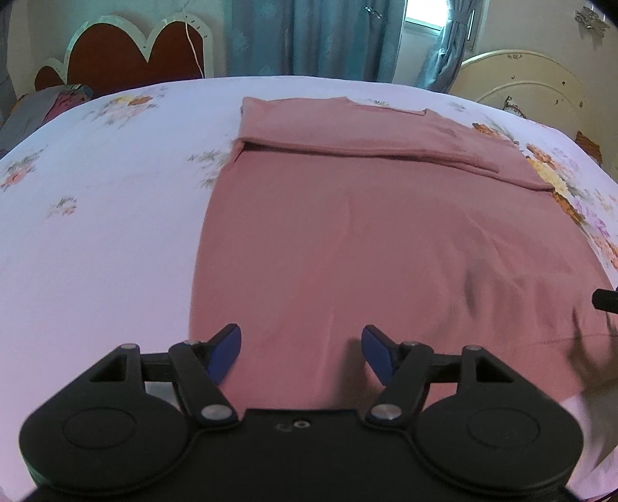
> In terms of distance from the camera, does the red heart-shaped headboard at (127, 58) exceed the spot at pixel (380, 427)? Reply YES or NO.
YES
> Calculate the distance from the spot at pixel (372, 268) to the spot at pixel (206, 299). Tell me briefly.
They're about 120 millimetres apart.
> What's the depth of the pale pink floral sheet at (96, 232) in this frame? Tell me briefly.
221 millimetres from the camera.
